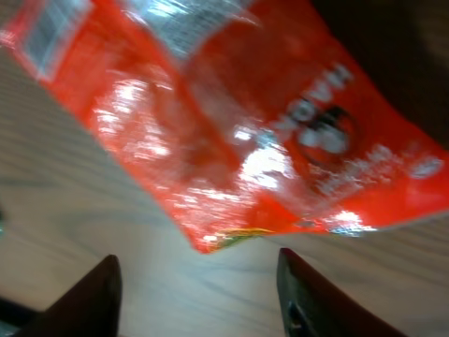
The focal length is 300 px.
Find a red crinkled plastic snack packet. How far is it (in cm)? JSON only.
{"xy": [216, 89], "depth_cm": 9.5}
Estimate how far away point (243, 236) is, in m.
0.125
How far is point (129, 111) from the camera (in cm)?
11.0
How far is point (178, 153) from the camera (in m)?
0.112
